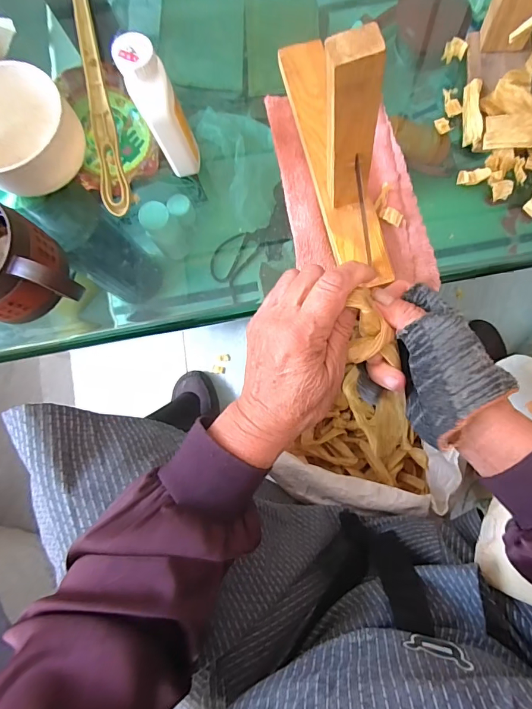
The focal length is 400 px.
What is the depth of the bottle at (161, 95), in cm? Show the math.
Endpoints: (125, 32), (189, 176)
Real size ≈ 13.6 cm
Size in the image = √((189 − 125)² + (176 − 32)²) = 158 px
Depth = focal length × real size ÷ size in the image = 400 × 13.6 ÷ 158 = 34.4 cm
